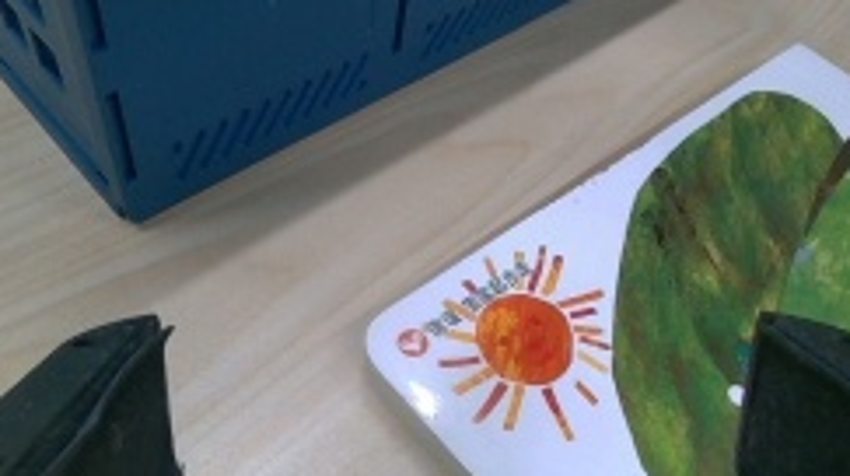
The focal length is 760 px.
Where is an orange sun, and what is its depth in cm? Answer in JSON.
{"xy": [522, 337], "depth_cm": 16.9}
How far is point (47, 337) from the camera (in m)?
0.17
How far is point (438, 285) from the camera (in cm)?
17.5
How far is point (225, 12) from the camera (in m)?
0.16
